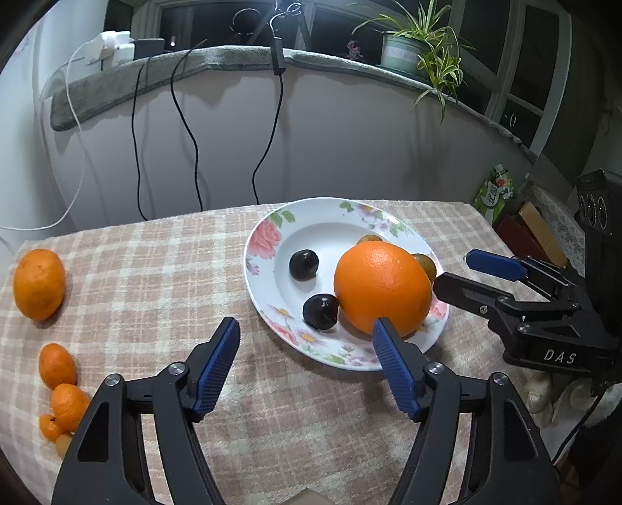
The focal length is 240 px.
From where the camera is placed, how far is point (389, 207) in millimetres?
328

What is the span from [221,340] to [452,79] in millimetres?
469

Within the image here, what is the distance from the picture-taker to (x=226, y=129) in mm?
351

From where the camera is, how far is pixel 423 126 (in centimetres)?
44.3

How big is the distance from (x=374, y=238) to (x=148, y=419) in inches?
9.55

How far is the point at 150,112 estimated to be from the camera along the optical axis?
27.4 cm

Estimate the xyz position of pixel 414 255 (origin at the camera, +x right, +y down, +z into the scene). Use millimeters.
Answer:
(91, -2, 188)

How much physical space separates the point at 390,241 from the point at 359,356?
0.448 feet

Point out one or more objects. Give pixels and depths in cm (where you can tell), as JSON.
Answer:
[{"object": "big orange", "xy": [383, 288], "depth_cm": 14.1}, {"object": "dark plum", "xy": [320, 311], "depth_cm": 15.9}, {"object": "flowered plate", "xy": [264, 249], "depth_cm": 19.6}, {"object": "mandarin", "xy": [39, 284]}]

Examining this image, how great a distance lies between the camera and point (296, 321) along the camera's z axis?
0.159 meters

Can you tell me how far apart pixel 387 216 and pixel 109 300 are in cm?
29.3

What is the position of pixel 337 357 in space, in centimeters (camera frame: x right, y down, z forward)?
(1.9, 6.1, 13.7)

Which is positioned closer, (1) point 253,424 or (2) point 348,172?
(1) point 253,424

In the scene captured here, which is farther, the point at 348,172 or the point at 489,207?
the point at 489,207

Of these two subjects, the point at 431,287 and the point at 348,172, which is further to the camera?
the point at 348,172

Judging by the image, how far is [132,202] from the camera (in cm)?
37.4

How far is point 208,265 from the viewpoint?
208mm

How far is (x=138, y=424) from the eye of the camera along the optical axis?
2.21 inches
